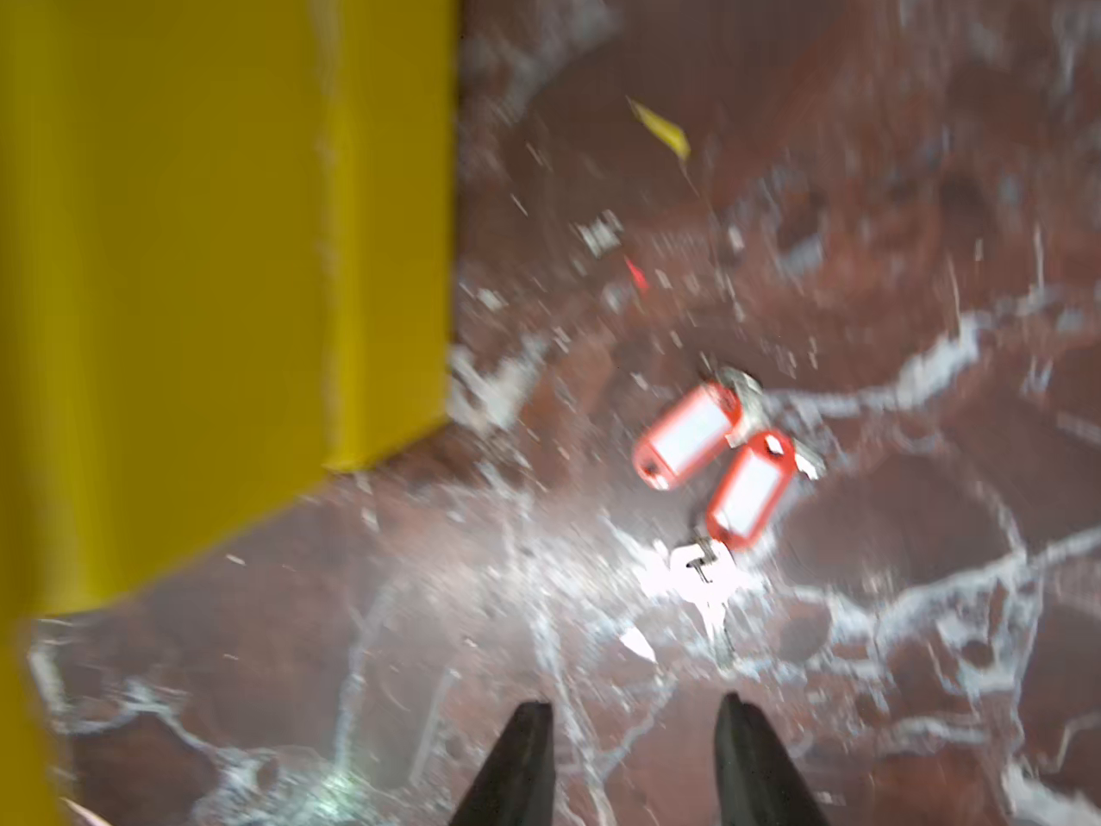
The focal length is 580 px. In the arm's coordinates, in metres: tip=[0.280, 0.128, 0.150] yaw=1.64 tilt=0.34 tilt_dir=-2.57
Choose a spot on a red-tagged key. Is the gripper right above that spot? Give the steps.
Red-tagged key: at (769, 461)
Going straight down, the gripper lands at: (694, 468)
Gap right in the picture: about 0.028 m
Gap up in the picture: about 0.004 m
Picture right, in the arm's axes = (cos(yaw), sin(yaw)) = (cos(1.64), sin(1.64)) = (-0.069, 0.998)
Picture up, in the arm's axes = (-sin(yaw), cos(yaw)) = (-0.998, -0.069)
Move = gap right * picture right + gap up * picture up = 0.028 * (-0.069, 0.998) + 0.004 * (-0.998, -0.069) = (-0.006, 0.028) m
New position = tip + move = (0.280, 0.128) + (-0.006, 0.028) = (0.274, 0.156) m
Distance to move = sqrt((-0.006)^2 + 0.028^2) = 0.029 m
Lined up (within 0.02 m)? 0.029 >= 0.02, so no
